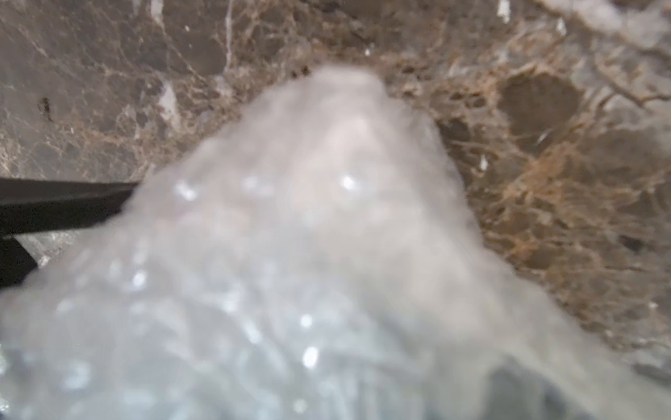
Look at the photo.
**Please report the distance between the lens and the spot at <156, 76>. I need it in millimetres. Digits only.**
133

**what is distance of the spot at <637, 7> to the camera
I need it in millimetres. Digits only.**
74

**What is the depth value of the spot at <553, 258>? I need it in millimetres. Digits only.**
93

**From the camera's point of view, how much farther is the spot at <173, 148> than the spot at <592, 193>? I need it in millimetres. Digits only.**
53

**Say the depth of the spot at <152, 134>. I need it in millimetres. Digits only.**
141

